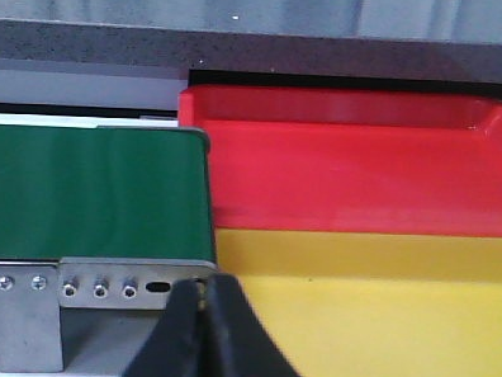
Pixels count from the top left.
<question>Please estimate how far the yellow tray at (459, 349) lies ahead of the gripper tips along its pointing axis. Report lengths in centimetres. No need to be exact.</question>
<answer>20 centimetres or so.</answer>
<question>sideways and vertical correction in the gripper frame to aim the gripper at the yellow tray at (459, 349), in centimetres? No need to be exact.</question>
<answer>Move 14 centimetres right and 16 centimetres down.</answer>
